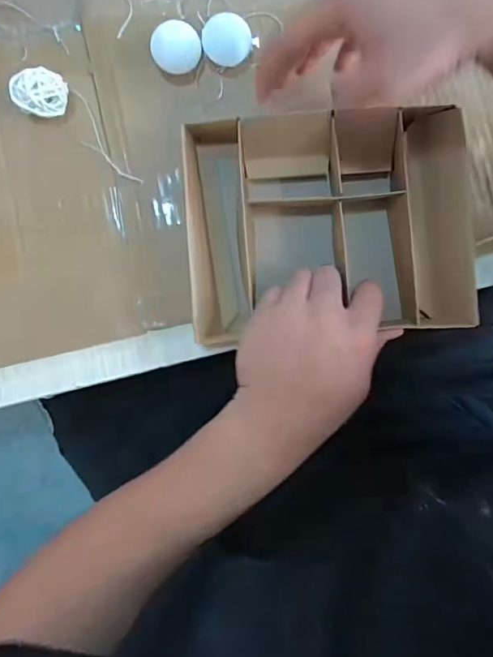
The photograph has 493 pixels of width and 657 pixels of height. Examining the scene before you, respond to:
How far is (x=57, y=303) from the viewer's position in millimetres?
404

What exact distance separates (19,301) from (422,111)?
355 millimetres

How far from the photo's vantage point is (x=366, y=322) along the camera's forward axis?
331 millimetres

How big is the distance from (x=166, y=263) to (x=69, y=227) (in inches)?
3.35

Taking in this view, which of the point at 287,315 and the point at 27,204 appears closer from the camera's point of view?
the point at 287,315

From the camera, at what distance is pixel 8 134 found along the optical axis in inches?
15.01

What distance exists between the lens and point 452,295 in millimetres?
363

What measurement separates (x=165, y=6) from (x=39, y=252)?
9.05 inches

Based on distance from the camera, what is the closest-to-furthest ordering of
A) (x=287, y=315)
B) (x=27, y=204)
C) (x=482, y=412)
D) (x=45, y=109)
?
(x=287, y=315), (x=45, y=109), (x=27, y=204), (x=482, y=412)

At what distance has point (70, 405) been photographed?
23.43 inches

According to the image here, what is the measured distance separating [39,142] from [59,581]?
0.310 metres

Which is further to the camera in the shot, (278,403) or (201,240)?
(201,240)

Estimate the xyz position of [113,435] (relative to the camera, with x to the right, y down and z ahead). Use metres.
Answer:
(-0.154, 0.115, 0.612)

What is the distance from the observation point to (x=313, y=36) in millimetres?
255

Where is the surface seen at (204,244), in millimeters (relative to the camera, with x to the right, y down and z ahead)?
(-32, -68, 370)

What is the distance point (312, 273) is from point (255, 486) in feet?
0.479

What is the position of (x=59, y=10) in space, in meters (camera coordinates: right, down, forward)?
(-0.156, -0.265, 0.363)

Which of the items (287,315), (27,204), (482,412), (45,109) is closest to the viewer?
(287,315)

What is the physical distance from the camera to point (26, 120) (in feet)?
1.238

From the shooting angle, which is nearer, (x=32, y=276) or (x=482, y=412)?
(x=32, y=276)

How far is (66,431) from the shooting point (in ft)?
1.948

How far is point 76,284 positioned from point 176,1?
0.250 m

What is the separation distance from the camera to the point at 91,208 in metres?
0.389
